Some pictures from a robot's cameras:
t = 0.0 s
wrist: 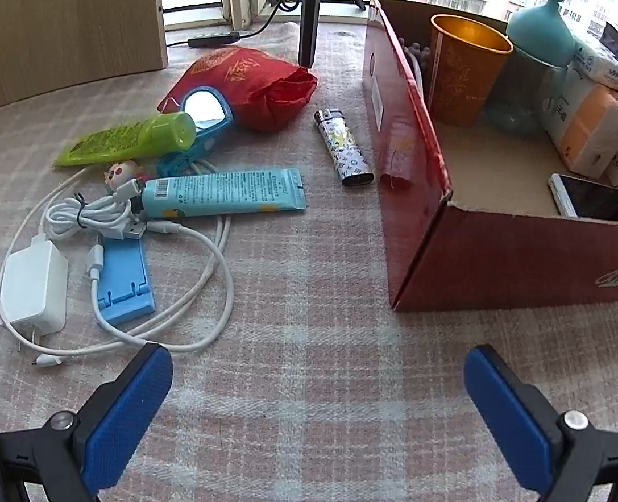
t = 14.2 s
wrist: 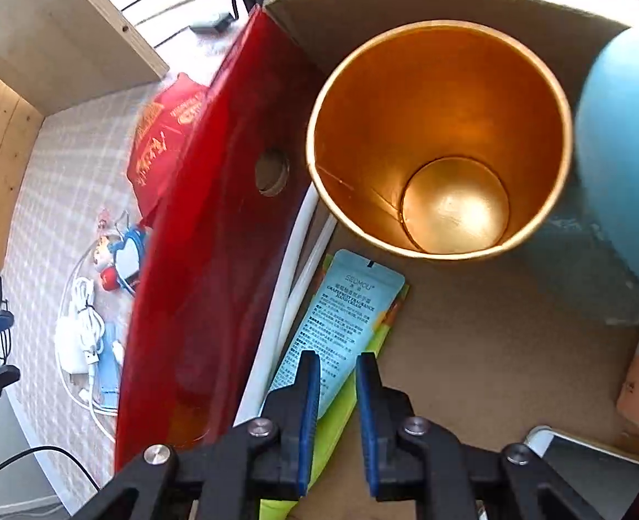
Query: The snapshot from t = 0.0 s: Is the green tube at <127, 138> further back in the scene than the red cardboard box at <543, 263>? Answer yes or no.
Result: yes
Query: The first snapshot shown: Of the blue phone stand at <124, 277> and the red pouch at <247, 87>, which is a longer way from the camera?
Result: the red pouch
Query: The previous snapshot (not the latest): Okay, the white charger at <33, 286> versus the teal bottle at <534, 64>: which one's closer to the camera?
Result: the white charger
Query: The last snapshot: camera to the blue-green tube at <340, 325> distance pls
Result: roughly 15 cm
